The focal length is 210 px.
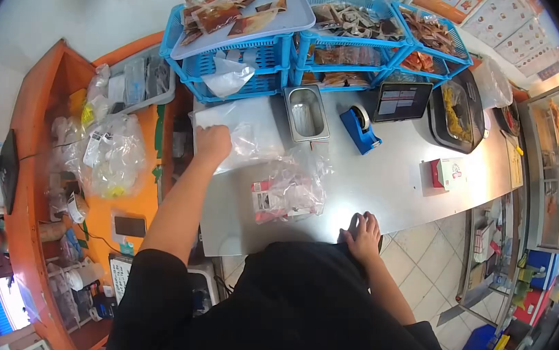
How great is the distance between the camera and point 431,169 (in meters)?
0.688

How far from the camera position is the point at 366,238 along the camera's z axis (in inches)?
22.79

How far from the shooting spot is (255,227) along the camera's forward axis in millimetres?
650

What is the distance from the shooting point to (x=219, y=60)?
527mm

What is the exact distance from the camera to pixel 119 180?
0.561 meters

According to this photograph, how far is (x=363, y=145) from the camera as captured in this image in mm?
654

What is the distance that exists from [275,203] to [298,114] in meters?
0.314

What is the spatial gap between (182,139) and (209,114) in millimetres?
737

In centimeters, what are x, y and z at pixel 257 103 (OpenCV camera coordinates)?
(-7.1, -24.2, 67.7)

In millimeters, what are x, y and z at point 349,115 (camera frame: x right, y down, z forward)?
(233, -199, 653)

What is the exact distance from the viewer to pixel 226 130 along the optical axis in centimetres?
54.9

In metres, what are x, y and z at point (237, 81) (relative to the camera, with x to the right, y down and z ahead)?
(-0.111, -0.254, 0.523)

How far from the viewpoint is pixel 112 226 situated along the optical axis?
0.644 meters

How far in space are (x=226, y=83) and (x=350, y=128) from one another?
1.393ft

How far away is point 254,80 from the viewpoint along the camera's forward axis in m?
0.704

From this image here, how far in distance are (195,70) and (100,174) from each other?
45.9 centimetres
